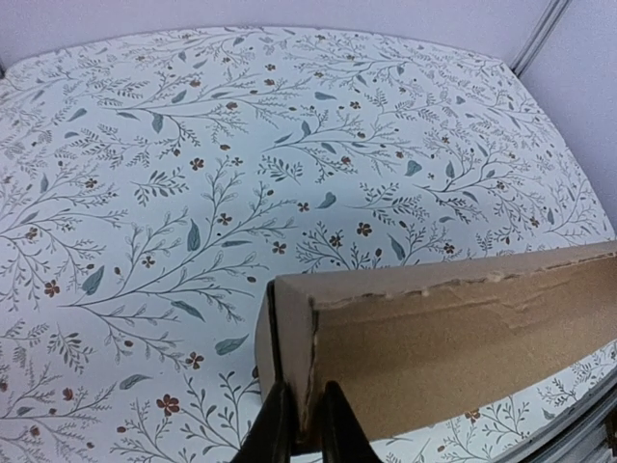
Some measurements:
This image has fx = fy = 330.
Who's farther from the camera here, the spot at (412, 380) or the spot at (171, 289)?

spot at (171, 289)

How far away from the viewer does the spot at (213, 387) sit (inches)? Just the number.

9.7

Say the depth of the spot at (456, 59). (in inches) Just the number.

23.3

Now find how far the spot at (213, 387) is from the spot at (171, 289). (in inches) Just the number.

3.8

Is it the case that the spot at (497, 68) is closer to the camera than the spot at (93, 292)?

No

distance from camera to the spot at (396, 181) (inches)? Just the number.

15.2

